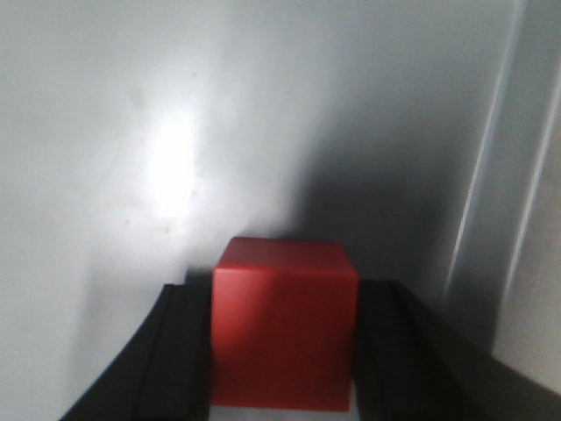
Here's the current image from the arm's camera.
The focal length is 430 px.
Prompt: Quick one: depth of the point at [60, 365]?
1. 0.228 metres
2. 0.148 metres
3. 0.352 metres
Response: 2. 0.148 metres

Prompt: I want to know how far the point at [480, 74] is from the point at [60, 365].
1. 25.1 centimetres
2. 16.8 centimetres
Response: 2. 16.8 centimetres

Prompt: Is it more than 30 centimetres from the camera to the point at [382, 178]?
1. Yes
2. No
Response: 2. No

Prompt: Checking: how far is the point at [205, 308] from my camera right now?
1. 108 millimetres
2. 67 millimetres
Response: 1. 108 millimetres

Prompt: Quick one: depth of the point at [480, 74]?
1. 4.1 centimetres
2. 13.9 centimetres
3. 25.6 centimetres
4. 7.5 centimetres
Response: 2. 13.9 centimetres

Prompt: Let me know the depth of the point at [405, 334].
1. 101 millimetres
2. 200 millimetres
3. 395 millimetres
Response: 1. 101 millimetres

